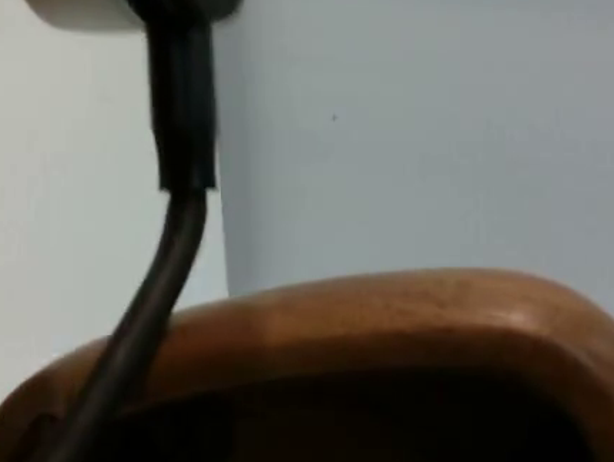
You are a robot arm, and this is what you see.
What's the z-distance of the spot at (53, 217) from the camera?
From the viewpoint of this photo, the spot at (53, 217) is 19.2 inches away.
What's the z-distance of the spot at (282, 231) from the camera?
From the viewpoint of this photo, the spot at (282, 231) is 25.3 inches away.
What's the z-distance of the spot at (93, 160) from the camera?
From the viewpoint of this photo, the spot at (93, 160) is 20.2 inches away.
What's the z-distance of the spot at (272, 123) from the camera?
From the viewpoint of this photo, the spot at (272, 123) is 24.2 inches away.
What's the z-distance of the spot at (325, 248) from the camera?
From the viewpoint of this photo, the spot at (325, 248) is 24.7 inches away.
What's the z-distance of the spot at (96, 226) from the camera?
From the viewpoint of this photo, the spot at (96, 226) is 20.6 inches away.
